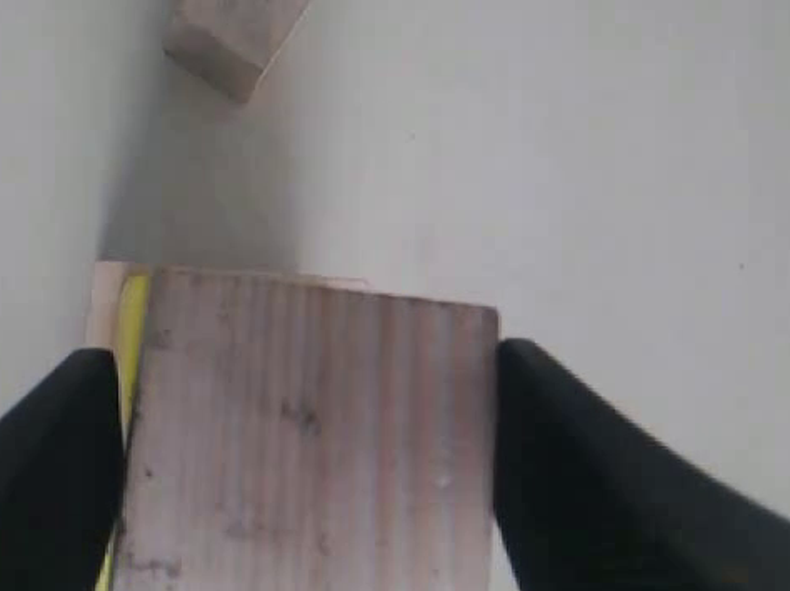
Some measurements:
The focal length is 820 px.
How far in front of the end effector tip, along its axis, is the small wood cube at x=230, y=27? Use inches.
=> 7.9
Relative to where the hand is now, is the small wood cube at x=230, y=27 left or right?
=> left
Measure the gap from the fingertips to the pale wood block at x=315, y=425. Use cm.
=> 1.6
